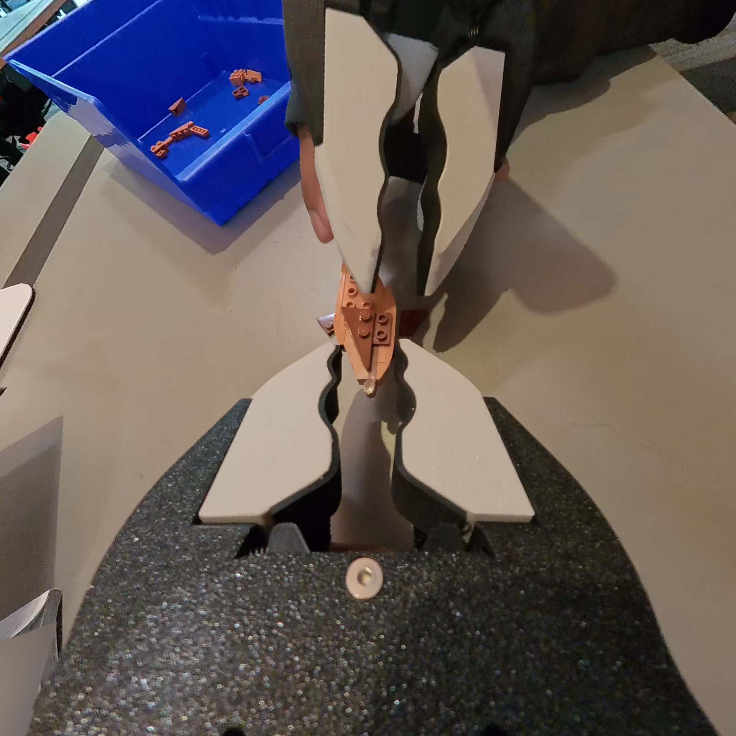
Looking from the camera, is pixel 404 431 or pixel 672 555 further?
pixel 672 555

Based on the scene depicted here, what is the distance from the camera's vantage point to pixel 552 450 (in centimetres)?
13.7

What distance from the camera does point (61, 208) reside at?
36.9 centimetres

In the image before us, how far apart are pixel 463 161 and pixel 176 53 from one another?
0.476 m

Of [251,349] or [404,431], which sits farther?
[251,349]

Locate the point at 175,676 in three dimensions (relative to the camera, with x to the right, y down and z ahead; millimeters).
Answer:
(-25, 40, 40)

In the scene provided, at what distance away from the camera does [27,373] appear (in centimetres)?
25.3

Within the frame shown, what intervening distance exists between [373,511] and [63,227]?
1.508 ft

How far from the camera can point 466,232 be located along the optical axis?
132 mm

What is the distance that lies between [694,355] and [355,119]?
6.88 inches

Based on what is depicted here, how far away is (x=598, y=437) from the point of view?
0.134 meters

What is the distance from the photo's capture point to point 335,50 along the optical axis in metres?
0.106

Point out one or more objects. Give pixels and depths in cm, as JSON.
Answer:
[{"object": "blue bin", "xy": [239, 191], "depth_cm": 25.4}, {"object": "tan table", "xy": [159, 358], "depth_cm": 22.2}]

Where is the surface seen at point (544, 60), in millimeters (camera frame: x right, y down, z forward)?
(124, -217, 218)

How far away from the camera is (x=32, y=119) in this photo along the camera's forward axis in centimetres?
189.7

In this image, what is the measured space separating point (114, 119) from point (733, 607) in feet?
1.213

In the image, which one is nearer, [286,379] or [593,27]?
[286,379]

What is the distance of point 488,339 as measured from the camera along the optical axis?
0.545ft
